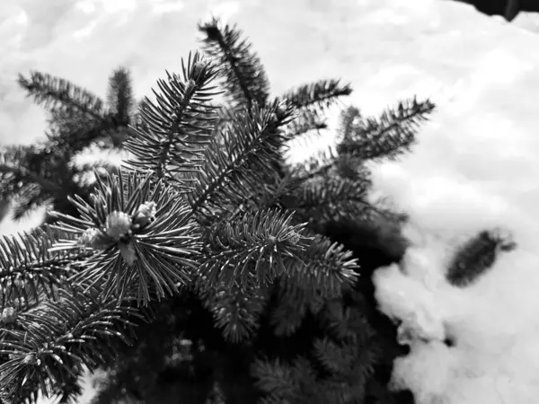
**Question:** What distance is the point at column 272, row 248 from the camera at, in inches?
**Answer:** 8.5

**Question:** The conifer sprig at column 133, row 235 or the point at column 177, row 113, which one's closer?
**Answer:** conifer sprig at column 133, row 235

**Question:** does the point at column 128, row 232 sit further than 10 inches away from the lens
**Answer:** no

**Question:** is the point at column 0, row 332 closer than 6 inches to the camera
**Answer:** no

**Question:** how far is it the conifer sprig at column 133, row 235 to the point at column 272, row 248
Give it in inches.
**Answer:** 2.3

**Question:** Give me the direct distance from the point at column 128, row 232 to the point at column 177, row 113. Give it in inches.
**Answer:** 3.0

